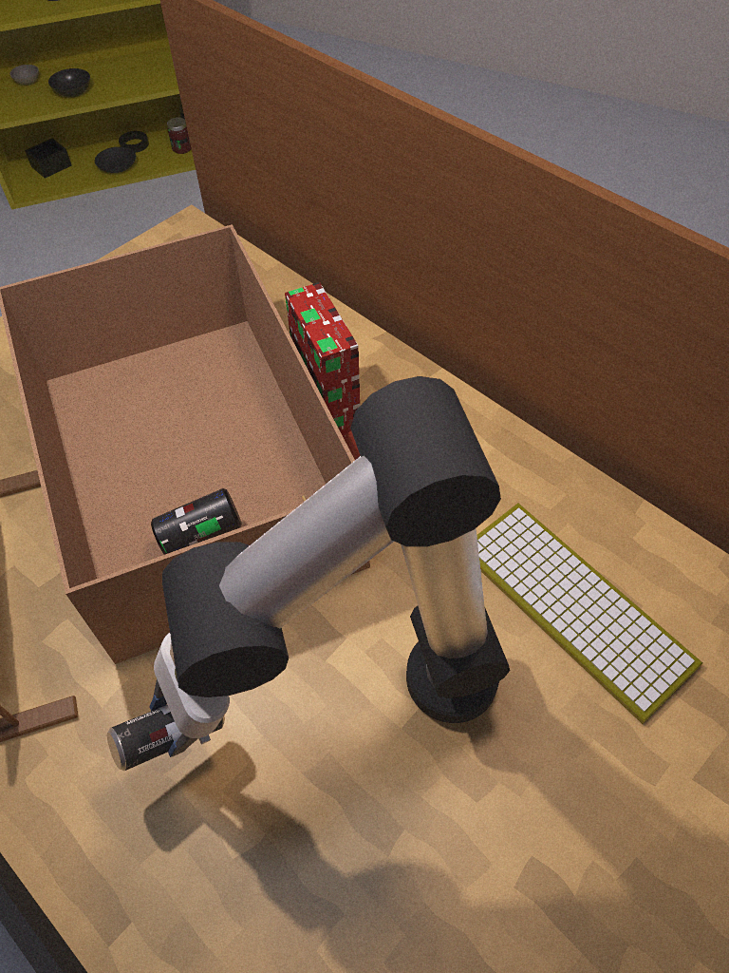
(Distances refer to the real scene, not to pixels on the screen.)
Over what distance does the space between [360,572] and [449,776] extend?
0.329 meters

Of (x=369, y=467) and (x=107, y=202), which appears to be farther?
(x=107, y=202)

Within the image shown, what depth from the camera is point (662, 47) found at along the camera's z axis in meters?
2.987

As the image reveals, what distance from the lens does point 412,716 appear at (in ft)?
3.582

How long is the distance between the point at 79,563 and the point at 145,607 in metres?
0.126

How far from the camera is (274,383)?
1445mm

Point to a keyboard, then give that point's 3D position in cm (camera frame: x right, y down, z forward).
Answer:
(584,613), at (32.2, 18.6, 115.8)

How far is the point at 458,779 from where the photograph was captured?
1043mm

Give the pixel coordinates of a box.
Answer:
(326, 351)

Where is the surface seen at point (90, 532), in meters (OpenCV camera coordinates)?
(-0.439, 0.074, 1.267)

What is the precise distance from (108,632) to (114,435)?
433 mm

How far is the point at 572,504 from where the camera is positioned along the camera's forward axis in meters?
1.288

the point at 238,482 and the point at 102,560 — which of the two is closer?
the point at 102,560

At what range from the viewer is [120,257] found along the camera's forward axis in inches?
51.99

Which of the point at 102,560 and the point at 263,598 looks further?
the point at 102,560

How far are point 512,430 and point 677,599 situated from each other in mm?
389

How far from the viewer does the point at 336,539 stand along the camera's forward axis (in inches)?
25.75

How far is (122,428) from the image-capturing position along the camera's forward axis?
1.390 meters

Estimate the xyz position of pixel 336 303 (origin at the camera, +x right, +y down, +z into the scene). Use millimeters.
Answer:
(-55, -362, 1568)
